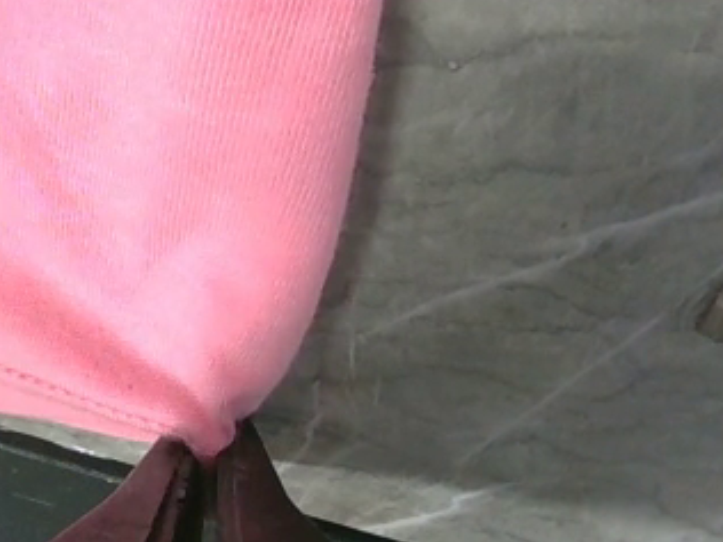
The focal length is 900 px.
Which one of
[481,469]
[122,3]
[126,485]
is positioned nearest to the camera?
[122,3]

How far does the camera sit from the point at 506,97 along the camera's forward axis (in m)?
0.092

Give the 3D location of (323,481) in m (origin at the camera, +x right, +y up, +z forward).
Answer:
(-0.007, -0.036, 0.151)

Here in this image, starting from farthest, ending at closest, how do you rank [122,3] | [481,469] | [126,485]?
[481,469], [126,485], [122,3]

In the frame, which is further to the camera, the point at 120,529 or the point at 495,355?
the point at 495,355

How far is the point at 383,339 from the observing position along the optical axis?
0.401 ft

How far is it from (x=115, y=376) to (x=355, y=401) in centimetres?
3.5

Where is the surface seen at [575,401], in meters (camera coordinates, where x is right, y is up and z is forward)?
(0.028, -0.017, 0.122)

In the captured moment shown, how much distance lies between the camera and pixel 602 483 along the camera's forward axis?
0.133 metres

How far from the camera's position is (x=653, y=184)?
96 millimetres

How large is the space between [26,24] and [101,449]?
92mm

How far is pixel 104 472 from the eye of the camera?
16.6cm

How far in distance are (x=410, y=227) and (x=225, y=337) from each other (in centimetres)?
2.8

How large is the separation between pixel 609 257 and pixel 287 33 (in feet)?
0.146

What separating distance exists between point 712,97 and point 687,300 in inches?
1.05

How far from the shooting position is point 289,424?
0.141 meters

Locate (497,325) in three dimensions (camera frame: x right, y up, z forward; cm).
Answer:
(1.7, -0.7, 11.5)

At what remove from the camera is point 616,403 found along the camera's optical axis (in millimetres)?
121

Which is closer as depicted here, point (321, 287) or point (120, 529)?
point (120, 529)

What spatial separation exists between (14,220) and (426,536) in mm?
89

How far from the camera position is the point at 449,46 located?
0.090 m

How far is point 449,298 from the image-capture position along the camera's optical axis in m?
0.114

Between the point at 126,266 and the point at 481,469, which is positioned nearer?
the point at 126,266
